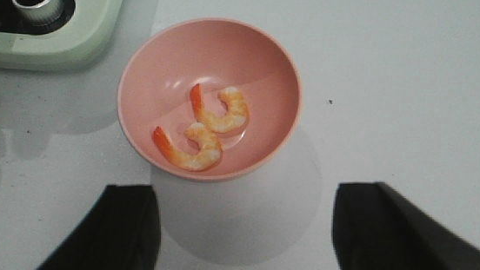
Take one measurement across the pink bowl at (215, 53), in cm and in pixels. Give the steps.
Actual span ≈ 13.1 cm
Opposite edges: (117, 99), (300, 99)
Apparent span = 300 − 117 = 183 px
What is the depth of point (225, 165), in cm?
33.1
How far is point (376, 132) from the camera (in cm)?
35.7
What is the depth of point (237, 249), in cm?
31.4
